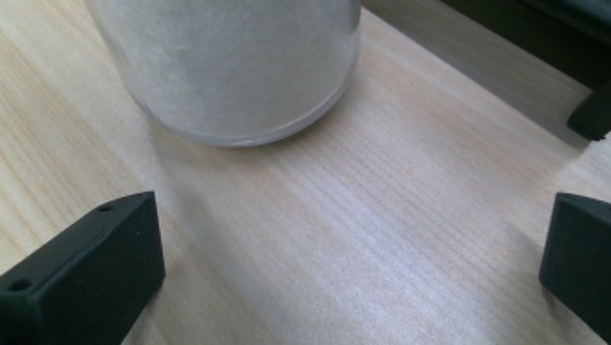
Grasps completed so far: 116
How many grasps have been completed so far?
So far, 116 grasps have been completed.
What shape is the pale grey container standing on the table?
Round, like a cylinder
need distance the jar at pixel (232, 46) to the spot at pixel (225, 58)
0.005 meters
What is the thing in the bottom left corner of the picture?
A gripper finger
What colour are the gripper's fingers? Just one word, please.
Black
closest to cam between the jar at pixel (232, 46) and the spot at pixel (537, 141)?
the jar at pixel (232, 46)
